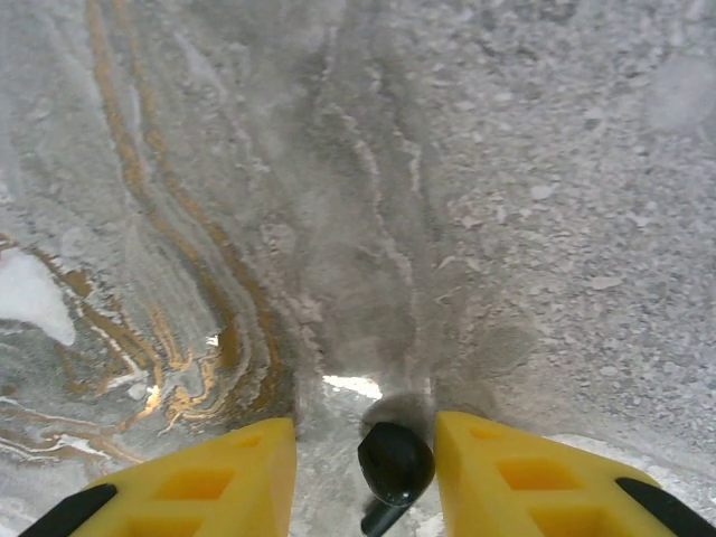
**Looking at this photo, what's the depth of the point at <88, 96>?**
0.074 m

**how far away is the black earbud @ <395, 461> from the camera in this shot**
0.091 m

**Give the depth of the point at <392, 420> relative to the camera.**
0.096 m

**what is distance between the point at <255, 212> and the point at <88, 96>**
0.034 m

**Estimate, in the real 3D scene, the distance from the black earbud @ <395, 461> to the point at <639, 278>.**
0.061 m

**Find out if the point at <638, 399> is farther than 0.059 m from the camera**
yes

